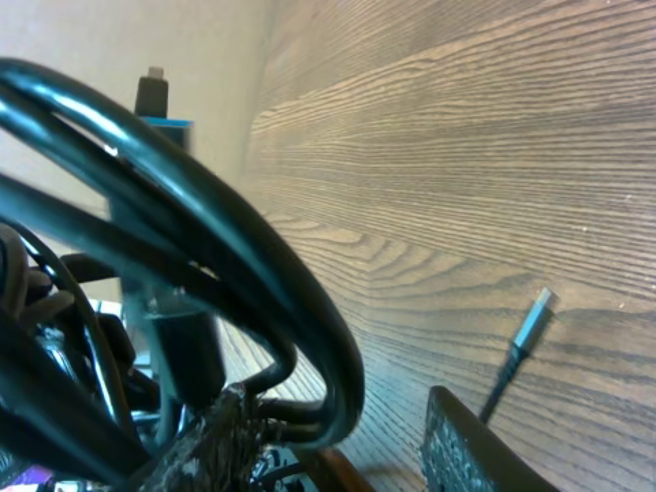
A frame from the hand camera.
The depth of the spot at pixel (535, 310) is 24 cm.
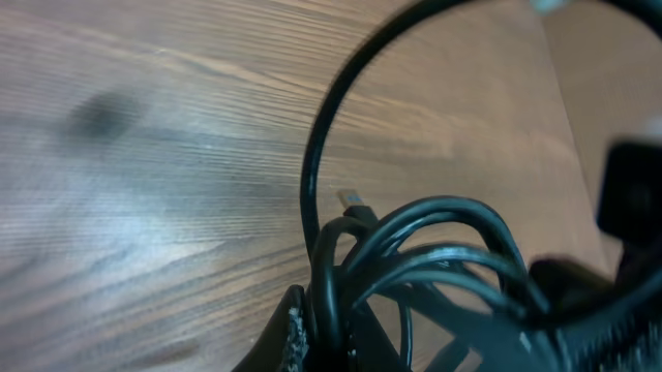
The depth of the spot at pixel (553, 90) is 83 cm.
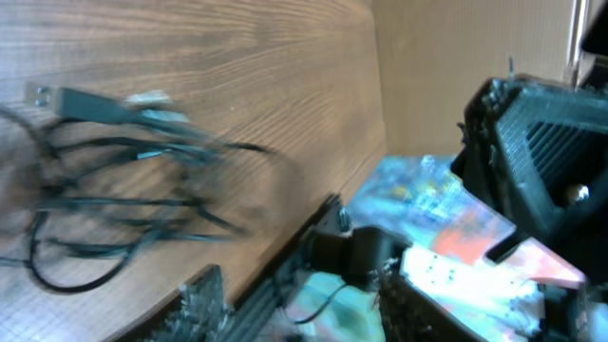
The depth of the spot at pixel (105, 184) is 26 cm.
